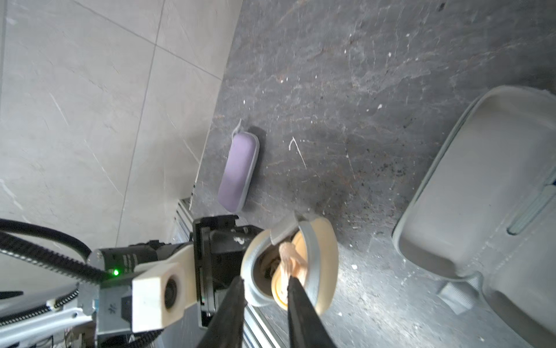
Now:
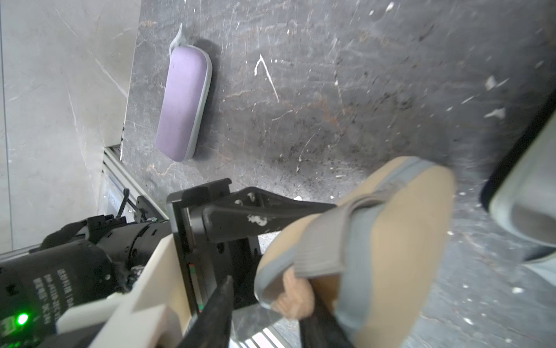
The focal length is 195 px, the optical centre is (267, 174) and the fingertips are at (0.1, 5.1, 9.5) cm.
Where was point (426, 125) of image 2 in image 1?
[418, 188]
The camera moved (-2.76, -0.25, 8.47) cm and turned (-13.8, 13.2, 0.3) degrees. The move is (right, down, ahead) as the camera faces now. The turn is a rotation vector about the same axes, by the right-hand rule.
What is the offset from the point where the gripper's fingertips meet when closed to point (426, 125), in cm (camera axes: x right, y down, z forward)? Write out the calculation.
Match in image 1: (418, 188)
Lens distortion: small
With the camera's turn undone = (418, 188) rotated by (13.8, -13.2, -0.3) degrees = (357, 141)
Disparity in x = 357 − 426 = -69 px
Pixels from centre = 357 − 267 = 90 px
Depth = (focal length × move right − pixels from centre × move ahead) / disparity = (195 × (-2.76) − 90 × 8.47) / (-69) = (-538.2 − 762.3) / (-69) = -1300.5 / (-69) = 18.8 cm
Right of the camera ≈ 15.4 cm
Down from the camera ≈ -4.4 cm
From the fingertips = (right, down, depth) − fingertips = (15.4, -4.4, 18.8) − (0.1, 5.1, 9.5) = (15.3, -9.5, 9.3) cm
Between the fingers? no
